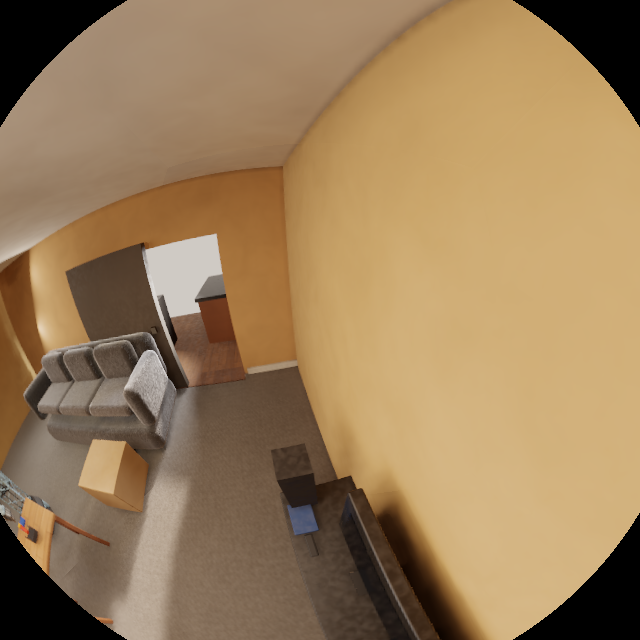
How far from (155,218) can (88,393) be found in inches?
90.93

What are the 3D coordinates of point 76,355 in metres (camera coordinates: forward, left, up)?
(1.627, 3.110, -0.453)

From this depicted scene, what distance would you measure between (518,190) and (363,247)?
21.62 inches

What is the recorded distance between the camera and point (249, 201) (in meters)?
2.159

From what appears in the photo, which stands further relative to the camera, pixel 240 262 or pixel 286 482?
pixel 240 262

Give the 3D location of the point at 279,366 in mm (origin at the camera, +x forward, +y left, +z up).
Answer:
(3240, 598, -687)

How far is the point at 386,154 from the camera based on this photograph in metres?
0.467

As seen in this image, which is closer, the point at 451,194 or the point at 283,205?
the point at 451,194

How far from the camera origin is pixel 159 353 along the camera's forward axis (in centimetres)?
235.3

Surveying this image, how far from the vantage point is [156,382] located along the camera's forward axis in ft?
6.627

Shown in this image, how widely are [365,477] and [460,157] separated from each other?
138.2 centimetres

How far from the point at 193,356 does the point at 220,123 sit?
363.4 cm

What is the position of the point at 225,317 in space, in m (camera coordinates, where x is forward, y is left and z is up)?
(3.720, 1.660, 0.044)

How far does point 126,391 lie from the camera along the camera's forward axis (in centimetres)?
152.1

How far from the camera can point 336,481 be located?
1.264 m

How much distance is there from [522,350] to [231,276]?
268.5cm

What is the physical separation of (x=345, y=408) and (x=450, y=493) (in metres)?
0.853

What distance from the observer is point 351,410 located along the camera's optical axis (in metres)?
1.115

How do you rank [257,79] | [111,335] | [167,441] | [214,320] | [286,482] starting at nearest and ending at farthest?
[257,79], [286,482], [167,441], [111,335], [214,320]

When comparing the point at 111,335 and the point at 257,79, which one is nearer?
the point at 257,79

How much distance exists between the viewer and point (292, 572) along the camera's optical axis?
94.0 cm

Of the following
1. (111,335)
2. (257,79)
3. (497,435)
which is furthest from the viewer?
(111,335)

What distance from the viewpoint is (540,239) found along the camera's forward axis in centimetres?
18.5
